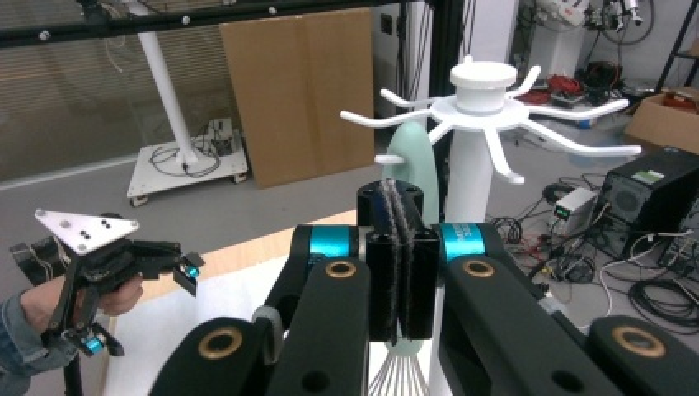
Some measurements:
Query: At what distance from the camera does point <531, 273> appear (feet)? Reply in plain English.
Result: That's 4.7 feet.
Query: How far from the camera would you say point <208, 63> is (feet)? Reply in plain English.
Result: 7.5 feet or so.
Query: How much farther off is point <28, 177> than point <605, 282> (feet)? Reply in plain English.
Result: It's 3.1 feet deeper.
